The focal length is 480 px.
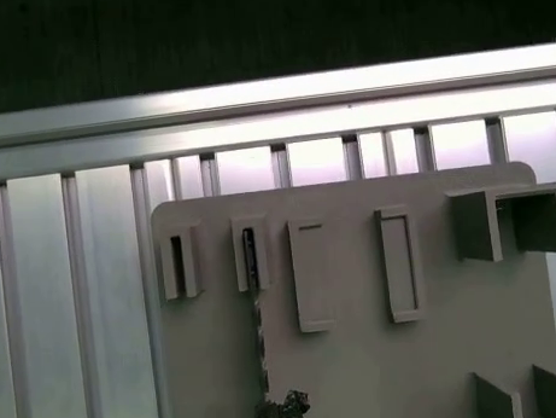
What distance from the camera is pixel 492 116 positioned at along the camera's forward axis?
274 millimetres

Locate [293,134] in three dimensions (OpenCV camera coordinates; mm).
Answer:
(8, -41, 269)

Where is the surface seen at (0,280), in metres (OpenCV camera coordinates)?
(-0.155, 0.040, 0.254)

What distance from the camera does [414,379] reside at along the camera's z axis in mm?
257

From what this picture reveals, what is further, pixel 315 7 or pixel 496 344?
pixel 315 7

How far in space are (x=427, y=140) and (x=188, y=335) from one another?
0.555 ft

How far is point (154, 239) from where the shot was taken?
25.5 centimetres

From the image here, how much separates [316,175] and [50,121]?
0.499 feet

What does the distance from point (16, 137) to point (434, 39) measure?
101.7cm

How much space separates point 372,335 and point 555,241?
0.10 metres

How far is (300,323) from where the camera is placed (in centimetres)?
24.4

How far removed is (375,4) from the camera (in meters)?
1.08

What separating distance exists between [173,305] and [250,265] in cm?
5.4

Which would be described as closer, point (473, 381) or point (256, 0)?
point (473, 381)

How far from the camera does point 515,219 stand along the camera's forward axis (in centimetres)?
26.0

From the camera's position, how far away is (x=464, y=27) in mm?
1090

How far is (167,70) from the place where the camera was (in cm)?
103.9

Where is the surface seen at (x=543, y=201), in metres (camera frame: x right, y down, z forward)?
(0.126, -0.004, 0.236)

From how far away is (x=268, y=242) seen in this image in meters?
0.26

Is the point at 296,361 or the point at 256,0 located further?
the point at 256,0

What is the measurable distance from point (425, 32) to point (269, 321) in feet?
3.28
